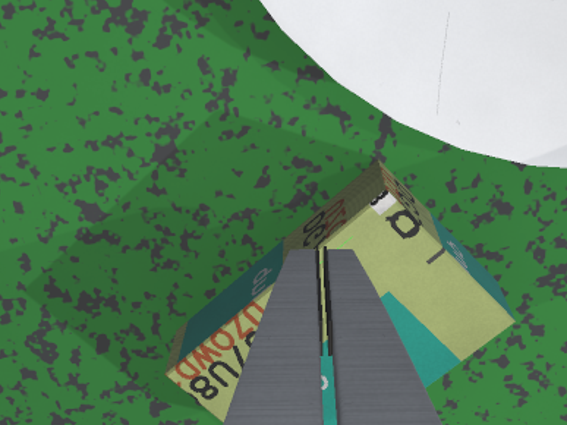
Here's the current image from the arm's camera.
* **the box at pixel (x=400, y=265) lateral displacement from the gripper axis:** 24 mm right.
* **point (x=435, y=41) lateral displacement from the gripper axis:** 33 mm right.
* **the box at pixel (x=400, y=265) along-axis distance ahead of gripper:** 33 mm.
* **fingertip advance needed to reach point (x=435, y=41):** 45 mm.
